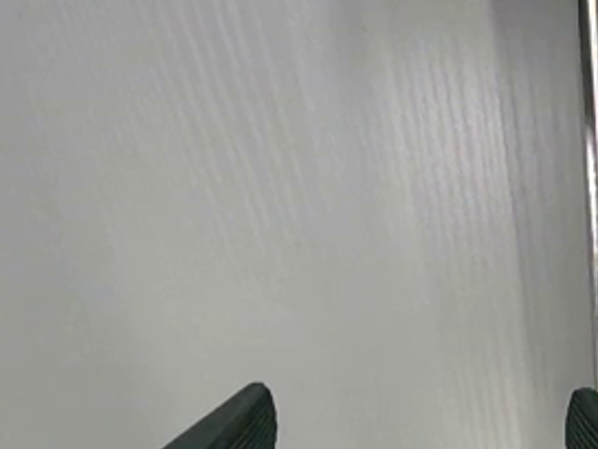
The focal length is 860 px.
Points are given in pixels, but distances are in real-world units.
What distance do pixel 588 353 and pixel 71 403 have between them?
0.18m

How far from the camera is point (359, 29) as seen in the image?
230 millimetres

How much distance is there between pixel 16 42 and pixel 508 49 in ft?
0.45

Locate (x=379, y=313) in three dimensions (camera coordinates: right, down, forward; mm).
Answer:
(26, 28, 271)

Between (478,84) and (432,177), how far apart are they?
0.03m

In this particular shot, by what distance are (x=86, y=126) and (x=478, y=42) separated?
11.6cm

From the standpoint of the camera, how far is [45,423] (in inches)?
12.79

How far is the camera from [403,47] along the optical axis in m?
0.23

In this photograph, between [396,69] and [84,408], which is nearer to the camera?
[396,69]

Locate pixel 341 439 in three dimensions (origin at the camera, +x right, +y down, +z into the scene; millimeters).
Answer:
(15, 76, 299)

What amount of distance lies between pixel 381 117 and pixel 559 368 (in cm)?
10.0

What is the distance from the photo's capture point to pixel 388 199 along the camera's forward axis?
25.1 centimetres

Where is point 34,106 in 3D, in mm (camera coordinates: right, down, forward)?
(-75, -33, 263)

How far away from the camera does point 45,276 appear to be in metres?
0.29

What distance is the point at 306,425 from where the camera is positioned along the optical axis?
300mm

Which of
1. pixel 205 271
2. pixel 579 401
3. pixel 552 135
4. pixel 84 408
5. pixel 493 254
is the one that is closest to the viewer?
pixel 579 401

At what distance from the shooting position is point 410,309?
0.878ft

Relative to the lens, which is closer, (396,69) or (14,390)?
(396,69)

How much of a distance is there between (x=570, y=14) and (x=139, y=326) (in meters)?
0.17

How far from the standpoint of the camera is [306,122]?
246 mm

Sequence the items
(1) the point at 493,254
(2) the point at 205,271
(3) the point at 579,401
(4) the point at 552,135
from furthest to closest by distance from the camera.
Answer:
(2) the point at 205,271 → (1) the point at 493,254 → (4) the point at 552,135 → (3) the point at 579,401

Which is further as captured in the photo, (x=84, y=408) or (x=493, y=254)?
(x=84, y=408)

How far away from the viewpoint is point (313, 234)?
0.26 meters
